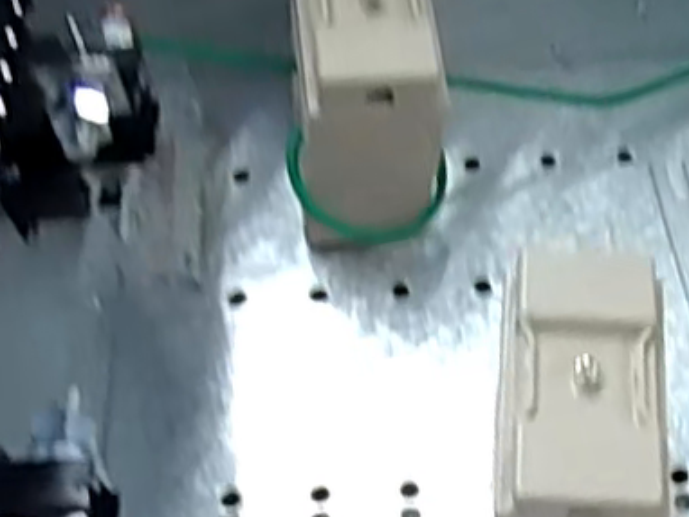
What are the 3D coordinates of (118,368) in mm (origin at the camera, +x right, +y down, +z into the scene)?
(-66, 33, 325)

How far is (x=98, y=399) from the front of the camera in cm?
31.9

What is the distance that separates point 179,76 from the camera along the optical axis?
1.198 ft

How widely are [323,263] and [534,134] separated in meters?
0.083

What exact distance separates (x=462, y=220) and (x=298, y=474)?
9.6 cm

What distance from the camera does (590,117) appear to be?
1.170ft

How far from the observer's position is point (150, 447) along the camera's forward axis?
31.2 cm

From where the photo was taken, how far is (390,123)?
0.285 metres

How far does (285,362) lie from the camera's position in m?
0.327

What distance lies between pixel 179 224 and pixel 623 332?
0.513ft

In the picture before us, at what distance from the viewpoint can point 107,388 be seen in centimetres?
32.1

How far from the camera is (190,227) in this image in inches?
13.48

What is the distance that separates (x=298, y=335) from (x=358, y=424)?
3.4cm

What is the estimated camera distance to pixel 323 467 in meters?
0.310

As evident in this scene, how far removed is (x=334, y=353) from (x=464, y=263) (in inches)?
1.94

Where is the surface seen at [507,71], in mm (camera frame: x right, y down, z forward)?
(55, -63, 366)

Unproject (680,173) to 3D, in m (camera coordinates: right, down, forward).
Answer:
(0.109, -0.027, 0.346)

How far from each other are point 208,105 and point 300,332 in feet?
0.285
